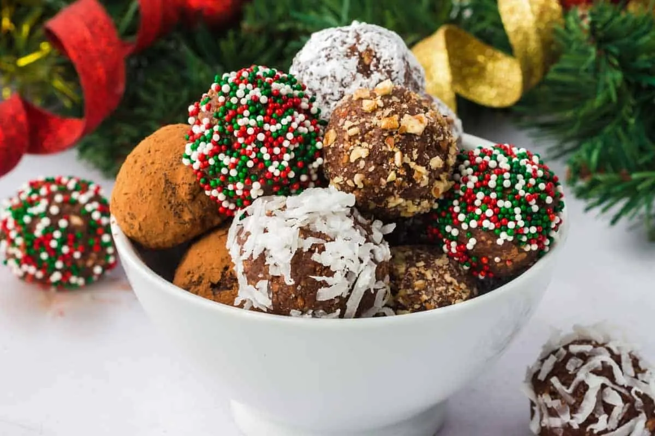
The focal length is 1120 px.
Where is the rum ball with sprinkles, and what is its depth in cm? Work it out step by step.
Pixel: (254, 138)
Edge pixels: (207, 194), (301, 83)
Apparent span = sqrt((301 - 207)**2 + (194 - 83)**2) = 145 px
Real span ~ 3.5 cm
Depth = focal length * real span / apparent span = 1120 * 3.5 / 145 = 27.0 cm
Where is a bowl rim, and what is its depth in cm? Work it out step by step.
Pixel: (363, 323)
Edge pixels: (130, 284), (553, 261)
Apparent span = sqrt((553 - 130)**2 + (284 - 261)**2) = 424 px
Real span ~ 9.4 cm
Depth = focal length * real span / apparent span = 1120 * 9.4 / 424 = 24.8 cm
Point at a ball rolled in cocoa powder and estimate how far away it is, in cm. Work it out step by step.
Pixel: (161, 193)
Edge pixels: (153, 133), (170, 247)
Apparent span = sqrt((170 - 153)**2 + (247 - 133)**2) = 115 px
Real span ~ 2.8 cm
Depth = focal length * real span / apparent span = 1120 * 2.8 / 115 = 27.3 cm
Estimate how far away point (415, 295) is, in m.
0.260
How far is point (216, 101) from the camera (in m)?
0.269
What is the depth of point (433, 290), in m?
0.260
